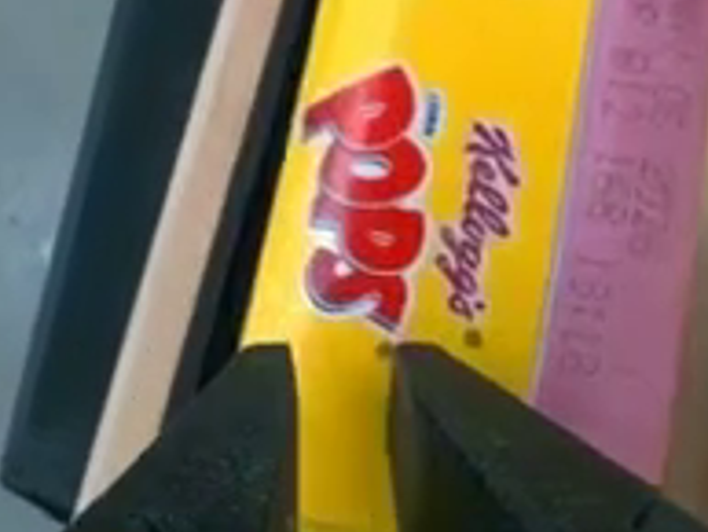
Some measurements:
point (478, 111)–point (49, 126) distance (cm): 117
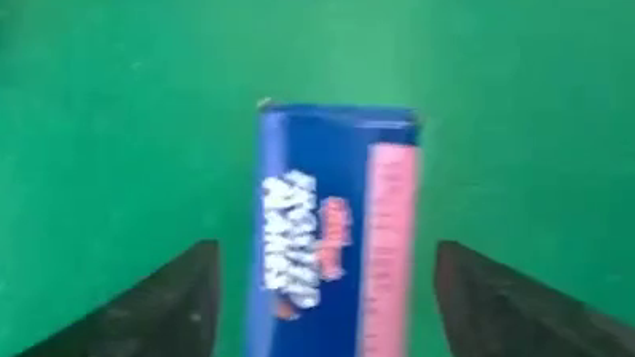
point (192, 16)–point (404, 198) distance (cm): 17
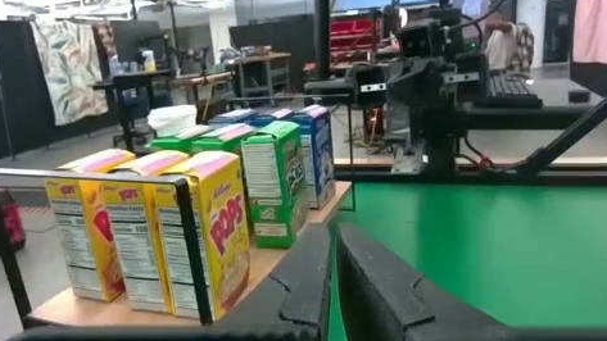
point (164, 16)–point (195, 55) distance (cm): 72
